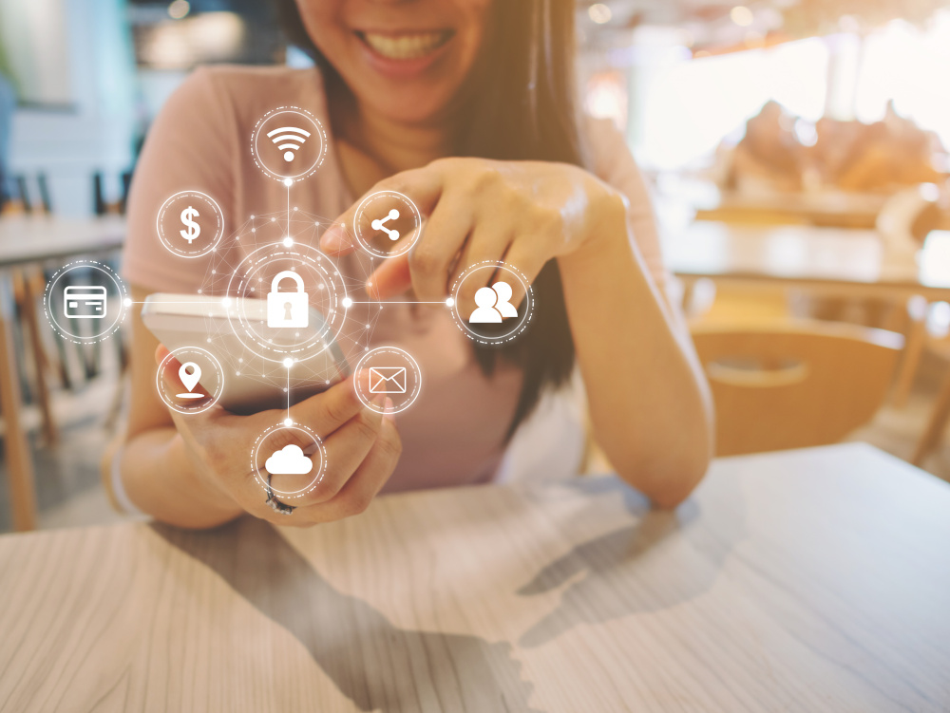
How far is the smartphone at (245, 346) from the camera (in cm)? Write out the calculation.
Edges: (155, 337), (340, 347)
Real size parallel to the image plane ≈ 7.5 cm
Size in pixels = √((340 - 155)² + (347 - 337)²) = 185 px
Focal length ≈ 820 px
Distance = focal length × real size / size in pixels = 820 × 7.5 / 185 = 33.2 cm
